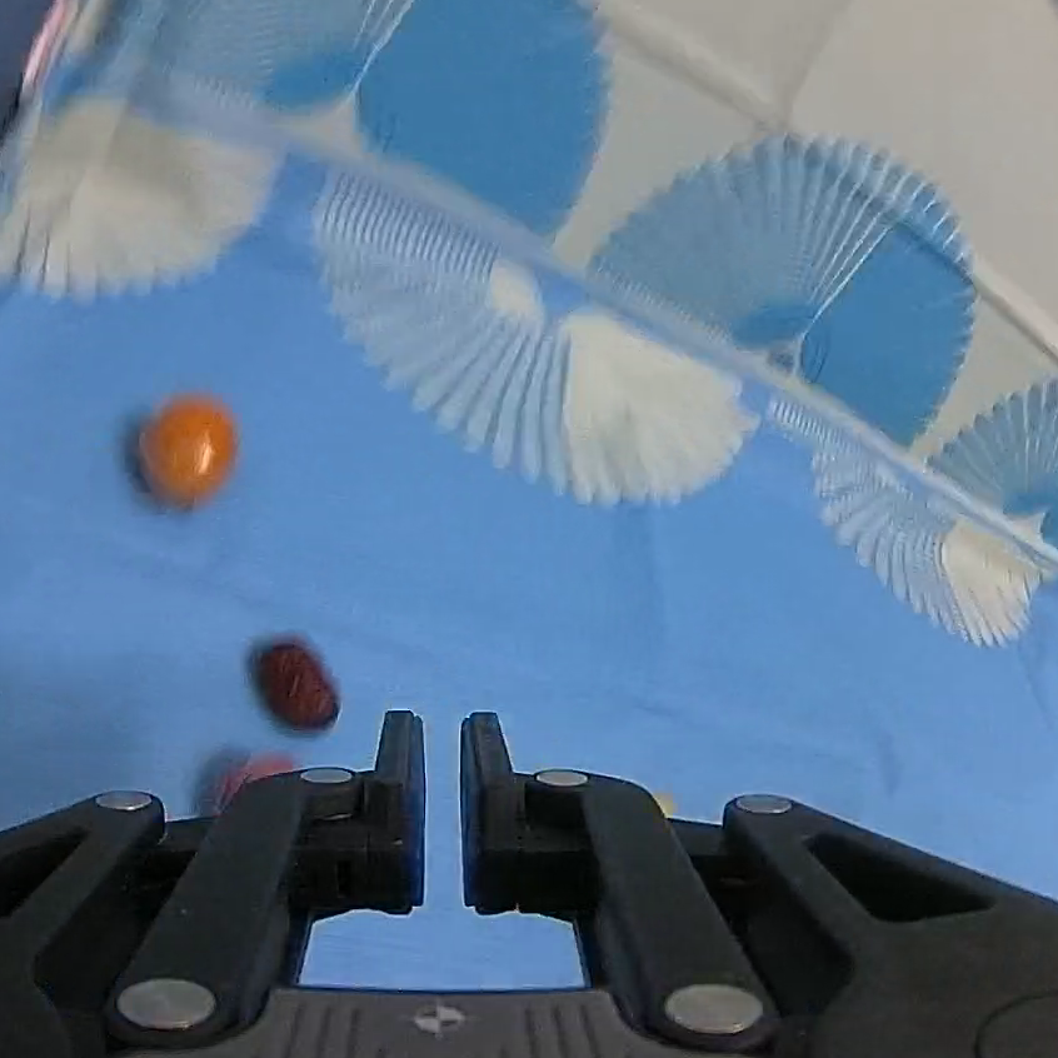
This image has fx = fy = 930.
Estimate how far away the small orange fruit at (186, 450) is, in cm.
34.4
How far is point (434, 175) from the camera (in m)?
0.482
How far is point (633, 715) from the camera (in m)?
0.379
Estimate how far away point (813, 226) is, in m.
0.509
